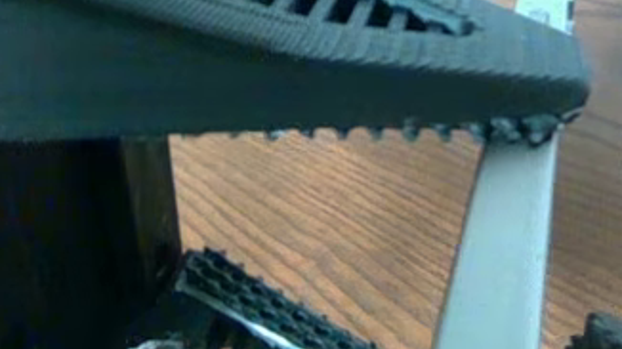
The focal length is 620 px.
What is the distance between the camera and the spot at pixel column 613, row 77?

32.2cm

Roughly how far is the spot at pixel column 430, row 63 from the spot at pixel column 128, row 193 in the actual scene?

8.2cm

In this picture, how far from the camera is the spot at pixel column 352, row 195?

37.0cm

